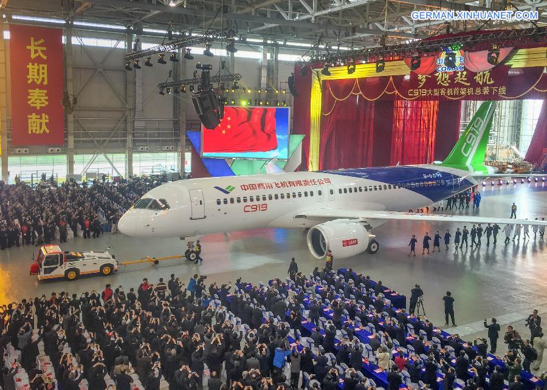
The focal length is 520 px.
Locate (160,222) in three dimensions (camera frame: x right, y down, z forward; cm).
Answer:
(-426, 104, 1969)

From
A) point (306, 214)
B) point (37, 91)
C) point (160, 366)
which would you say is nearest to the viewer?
point (160, 366)

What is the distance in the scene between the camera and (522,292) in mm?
17984

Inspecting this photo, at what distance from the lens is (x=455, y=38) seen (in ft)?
74.3

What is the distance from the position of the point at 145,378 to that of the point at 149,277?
8459 mm

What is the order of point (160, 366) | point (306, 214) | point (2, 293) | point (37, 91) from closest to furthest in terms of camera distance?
point (160, 366) < point (2, 293) < point (306, 214) < point (37, 91)

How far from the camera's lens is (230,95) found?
44281 millimetres

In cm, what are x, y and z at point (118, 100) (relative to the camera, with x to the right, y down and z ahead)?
(-1212, -737, 4066)

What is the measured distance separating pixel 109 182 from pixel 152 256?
59.0 ft

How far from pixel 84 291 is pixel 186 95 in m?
28.2

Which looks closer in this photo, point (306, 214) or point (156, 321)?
point (156, 321)

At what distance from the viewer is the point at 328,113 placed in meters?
41.5

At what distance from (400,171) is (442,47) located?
629cm

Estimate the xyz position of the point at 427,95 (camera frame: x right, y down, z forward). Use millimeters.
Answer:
(9263, -6011, 31328)

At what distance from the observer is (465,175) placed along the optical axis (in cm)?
2838

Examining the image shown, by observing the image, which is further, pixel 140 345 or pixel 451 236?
pixel 451 236

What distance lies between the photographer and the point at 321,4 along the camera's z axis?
34500mm

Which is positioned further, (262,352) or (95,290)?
(95,290)

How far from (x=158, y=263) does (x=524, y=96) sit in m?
20.2

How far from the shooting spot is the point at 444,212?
32.0 metres

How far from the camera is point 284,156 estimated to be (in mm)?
41312

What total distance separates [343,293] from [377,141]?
24.6 m

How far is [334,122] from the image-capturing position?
41.5m
